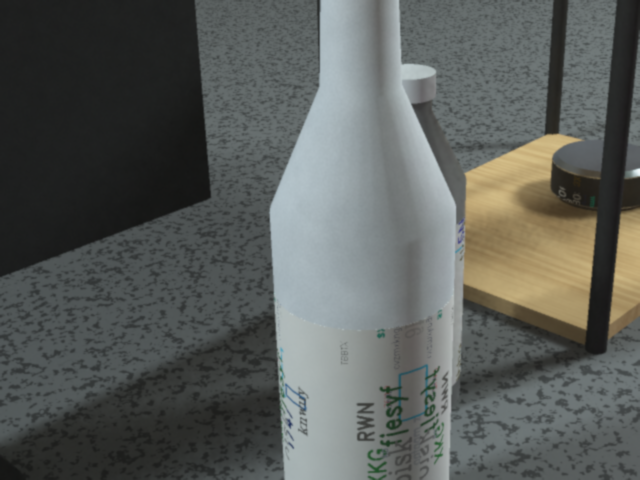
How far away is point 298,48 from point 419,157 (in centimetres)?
102.0

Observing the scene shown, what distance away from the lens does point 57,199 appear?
0.585 m

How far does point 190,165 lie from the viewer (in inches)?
25.48

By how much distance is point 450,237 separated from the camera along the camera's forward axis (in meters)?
0.403

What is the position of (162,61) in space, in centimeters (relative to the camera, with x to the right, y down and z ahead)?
(-9.4, -10.7, 60.9)

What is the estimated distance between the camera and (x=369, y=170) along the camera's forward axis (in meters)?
0.380

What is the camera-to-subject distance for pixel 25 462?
57.2 centimetres

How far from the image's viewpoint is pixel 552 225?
81.0cm

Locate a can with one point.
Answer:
[585, 175]

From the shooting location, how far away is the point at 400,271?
0.388m

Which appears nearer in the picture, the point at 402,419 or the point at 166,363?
the point at 402,419

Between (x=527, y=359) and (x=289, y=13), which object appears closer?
(x=527, y=359)

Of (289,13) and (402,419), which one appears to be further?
(289,13)

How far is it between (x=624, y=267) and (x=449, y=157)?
9.93 inches

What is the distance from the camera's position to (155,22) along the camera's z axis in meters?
0.597

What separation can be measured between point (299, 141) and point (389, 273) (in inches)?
2.49

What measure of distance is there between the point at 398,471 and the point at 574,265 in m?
0.361

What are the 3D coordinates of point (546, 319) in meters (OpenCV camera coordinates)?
(0.152, 0.053, 0.682)
